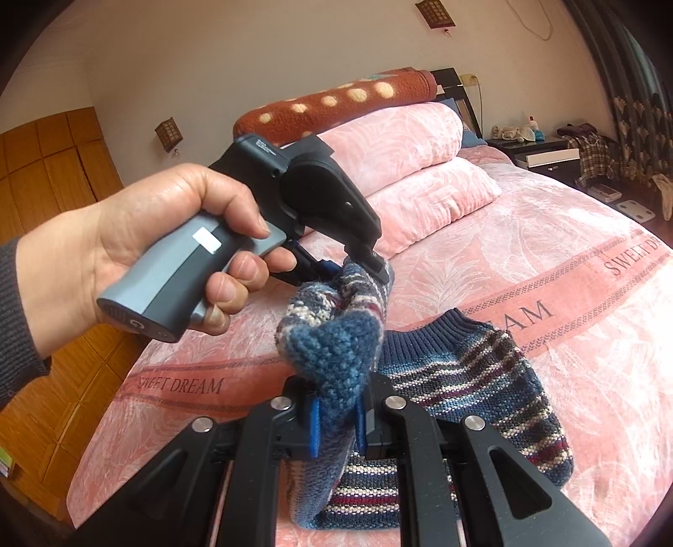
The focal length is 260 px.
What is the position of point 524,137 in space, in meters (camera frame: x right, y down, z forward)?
(1.143, -0.910, 1.058)

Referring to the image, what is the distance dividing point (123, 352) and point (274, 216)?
204.9cm

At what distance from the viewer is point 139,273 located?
0.276 ft

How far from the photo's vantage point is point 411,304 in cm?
44.2

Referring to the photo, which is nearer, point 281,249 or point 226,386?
point 281,249

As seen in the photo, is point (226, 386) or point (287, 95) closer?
point (226, 386)

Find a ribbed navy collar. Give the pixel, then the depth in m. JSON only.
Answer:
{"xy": [436, 341], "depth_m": 0.327}

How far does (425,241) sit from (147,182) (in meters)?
0.59

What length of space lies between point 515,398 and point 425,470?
22.7cm

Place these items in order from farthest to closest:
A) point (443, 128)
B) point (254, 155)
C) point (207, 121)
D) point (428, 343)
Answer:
1. point (207, 121)
2. point (443, 128)
3. point (428, 343)
4. point (254, 155)

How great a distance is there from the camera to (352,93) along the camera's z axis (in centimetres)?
45.8

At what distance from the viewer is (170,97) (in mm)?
1268

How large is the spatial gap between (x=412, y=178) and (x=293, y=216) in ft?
1.58

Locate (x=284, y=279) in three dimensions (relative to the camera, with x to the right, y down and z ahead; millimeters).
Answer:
(-51, -8, 251)

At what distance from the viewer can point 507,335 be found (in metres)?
0.26

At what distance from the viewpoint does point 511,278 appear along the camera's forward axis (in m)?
0.37

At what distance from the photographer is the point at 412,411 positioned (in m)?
0.07

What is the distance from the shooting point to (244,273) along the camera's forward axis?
0.13 meters
